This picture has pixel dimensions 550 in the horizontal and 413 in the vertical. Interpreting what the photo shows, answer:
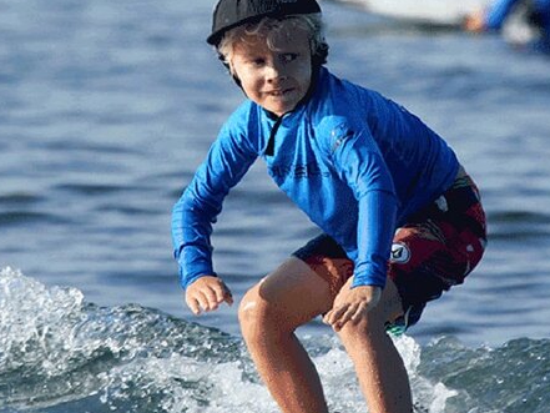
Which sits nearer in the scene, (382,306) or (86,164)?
(382,306)

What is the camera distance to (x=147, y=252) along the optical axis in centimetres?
1968

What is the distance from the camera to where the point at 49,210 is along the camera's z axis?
72.1 ft

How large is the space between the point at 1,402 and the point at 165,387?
26.1 inches

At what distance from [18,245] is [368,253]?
11.0 metres

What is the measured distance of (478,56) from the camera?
37.1 m

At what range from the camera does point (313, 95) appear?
9.66 metres

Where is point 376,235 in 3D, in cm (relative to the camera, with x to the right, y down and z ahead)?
(27, 8, 910)

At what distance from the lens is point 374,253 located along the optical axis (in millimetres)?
9071

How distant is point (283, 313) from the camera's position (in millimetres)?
9709

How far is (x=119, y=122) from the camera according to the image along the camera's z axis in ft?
93.9

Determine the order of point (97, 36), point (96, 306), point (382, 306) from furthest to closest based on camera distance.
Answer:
point (97, 36) > point (96, 306) > point (382, 306)

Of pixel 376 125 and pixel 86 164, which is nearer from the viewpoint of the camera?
pixel 376 125

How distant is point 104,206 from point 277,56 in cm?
1292

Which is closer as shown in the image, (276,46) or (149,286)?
(276,46)

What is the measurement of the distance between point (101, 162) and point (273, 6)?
15899mm

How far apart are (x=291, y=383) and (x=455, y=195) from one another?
84 cm

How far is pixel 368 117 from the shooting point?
975 cm

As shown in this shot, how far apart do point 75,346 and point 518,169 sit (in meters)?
10.7

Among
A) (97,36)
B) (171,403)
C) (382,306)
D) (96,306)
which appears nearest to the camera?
(382,306)

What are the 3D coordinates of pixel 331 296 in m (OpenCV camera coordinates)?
(0.16, 0.26, 9.87)

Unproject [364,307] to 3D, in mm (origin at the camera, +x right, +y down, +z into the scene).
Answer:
(236, 265, 8999)

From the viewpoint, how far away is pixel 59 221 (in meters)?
21.3
